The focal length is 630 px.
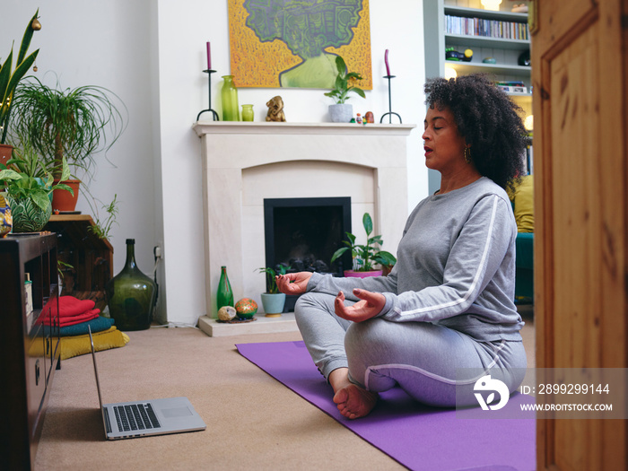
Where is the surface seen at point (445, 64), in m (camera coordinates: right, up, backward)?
(1.03, 1.34, -4.90)

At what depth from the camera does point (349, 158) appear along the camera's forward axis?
12.7ft

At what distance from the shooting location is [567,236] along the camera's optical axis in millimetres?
861

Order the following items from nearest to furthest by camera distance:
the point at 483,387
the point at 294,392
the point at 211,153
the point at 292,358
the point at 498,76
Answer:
the point at 483,387 < the point at 294,392 < the point at 292,358 < the point at 211,153 < the point at 498,76

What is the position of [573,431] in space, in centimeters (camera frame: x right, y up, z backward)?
(36, -27, -86)

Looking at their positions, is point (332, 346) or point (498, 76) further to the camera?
point (498, 76)

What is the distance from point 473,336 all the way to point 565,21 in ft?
3.53

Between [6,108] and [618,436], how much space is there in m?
2.41

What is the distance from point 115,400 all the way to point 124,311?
1.56 m

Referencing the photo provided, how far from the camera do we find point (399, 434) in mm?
1570

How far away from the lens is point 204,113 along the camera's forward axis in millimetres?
3713

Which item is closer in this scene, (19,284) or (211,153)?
(19,284)

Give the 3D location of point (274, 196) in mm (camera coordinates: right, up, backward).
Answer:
(-244, 236, -3832)

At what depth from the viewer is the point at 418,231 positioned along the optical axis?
1.89 meters

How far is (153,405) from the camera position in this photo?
1.89 metres

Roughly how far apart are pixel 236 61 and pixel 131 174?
0.99 meters

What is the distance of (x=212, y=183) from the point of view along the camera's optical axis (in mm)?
3615

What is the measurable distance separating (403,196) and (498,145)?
2.15m

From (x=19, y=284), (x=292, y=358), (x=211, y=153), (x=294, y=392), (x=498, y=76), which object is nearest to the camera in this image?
(x=19, y=284)

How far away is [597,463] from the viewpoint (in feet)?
2.54

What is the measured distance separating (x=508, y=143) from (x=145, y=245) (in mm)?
2762

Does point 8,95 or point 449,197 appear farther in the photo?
point 8,95

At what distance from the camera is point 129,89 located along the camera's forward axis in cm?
399
